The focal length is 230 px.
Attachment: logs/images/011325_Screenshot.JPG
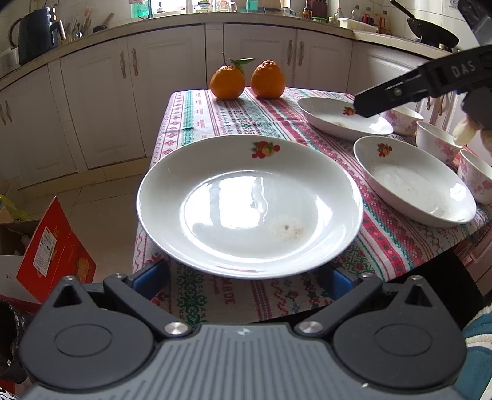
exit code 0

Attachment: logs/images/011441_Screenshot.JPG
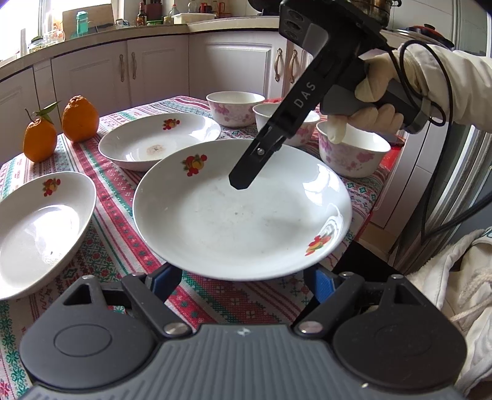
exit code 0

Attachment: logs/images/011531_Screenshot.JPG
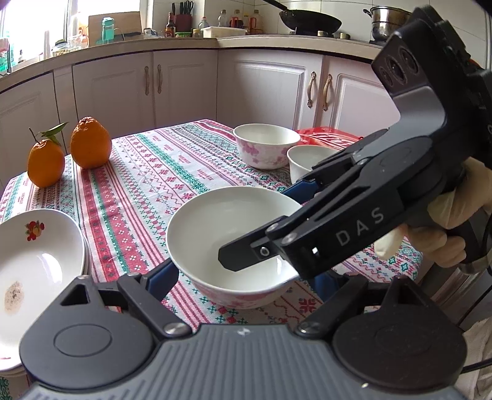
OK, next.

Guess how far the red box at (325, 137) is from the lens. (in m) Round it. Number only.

0.59

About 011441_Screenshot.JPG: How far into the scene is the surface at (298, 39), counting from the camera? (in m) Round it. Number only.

0.19

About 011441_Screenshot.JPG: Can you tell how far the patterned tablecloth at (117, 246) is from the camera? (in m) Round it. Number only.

0.18

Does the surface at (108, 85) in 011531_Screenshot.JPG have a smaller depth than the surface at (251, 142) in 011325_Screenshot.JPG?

No

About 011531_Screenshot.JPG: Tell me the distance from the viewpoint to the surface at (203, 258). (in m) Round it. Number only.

0.17

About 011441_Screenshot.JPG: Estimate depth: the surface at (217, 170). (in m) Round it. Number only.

0.23

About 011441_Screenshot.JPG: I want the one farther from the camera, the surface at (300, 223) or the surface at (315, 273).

surface at (300, 223)

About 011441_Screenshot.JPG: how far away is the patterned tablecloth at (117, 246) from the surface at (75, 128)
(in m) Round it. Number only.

0.31

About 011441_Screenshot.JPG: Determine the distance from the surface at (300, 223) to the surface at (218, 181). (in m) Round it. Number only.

0.09

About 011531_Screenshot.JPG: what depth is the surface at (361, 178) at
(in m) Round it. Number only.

0.09

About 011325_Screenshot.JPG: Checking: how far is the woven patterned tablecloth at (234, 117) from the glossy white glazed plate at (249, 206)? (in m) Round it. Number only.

0.25

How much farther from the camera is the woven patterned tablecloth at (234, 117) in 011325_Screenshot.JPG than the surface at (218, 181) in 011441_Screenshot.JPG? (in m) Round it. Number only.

0.16

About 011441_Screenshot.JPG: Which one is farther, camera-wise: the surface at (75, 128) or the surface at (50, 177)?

surface at (75, 128)

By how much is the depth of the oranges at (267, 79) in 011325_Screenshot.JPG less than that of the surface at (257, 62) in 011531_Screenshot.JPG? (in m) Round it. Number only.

0.44

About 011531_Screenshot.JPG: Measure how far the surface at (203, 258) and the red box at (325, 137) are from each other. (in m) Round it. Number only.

0.54

